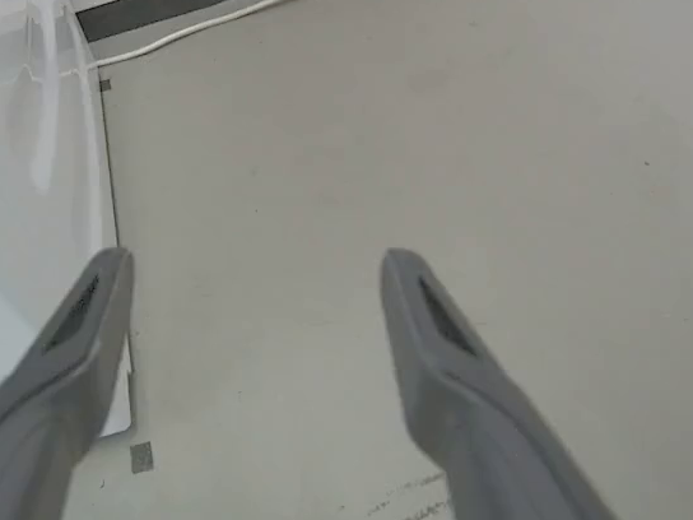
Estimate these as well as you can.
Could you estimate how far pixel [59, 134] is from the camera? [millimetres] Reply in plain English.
The distance from the camera to pixel [59, 134] is 441 millimeters.

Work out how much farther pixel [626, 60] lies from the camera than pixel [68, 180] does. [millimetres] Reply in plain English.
The offset in depth of pixel [626, 60] relative to pixel [68, 180] is 211 millimeters.

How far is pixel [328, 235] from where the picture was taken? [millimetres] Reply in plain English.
From the viewpoint of this photo, pixel [328, 235] is 549 millimeters away.

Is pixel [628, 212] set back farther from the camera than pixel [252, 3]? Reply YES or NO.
NO

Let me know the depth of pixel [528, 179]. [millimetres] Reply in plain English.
Pixel [528, 179] is at a depth of 571 millimeters.

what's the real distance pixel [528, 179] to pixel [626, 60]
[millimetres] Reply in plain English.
The distance separating pixel [528, 179] and pixel [626, 60] is roughly 185 millimeters.

